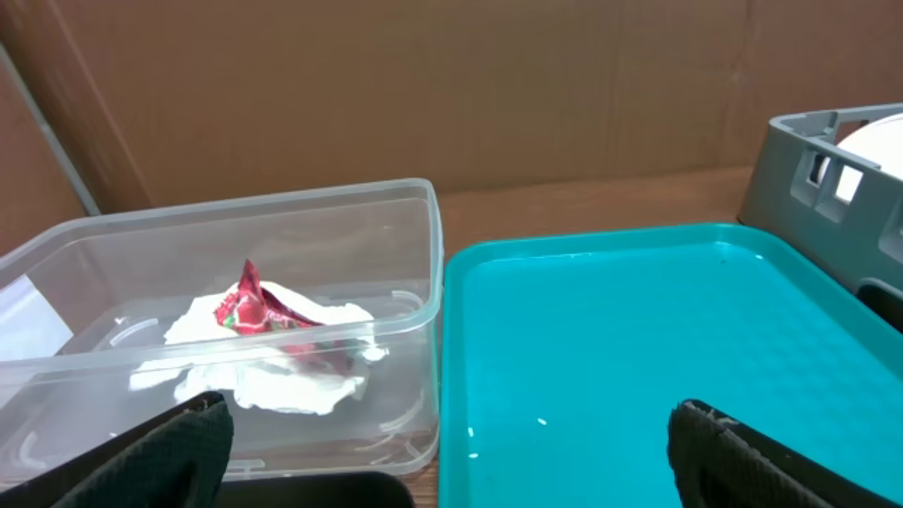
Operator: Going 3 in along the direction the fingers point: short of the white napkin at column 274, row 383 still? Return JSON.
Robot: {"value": true}
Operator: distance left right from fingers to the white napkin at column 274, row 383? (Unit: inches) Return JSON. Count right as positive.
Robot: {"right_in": -4.0}
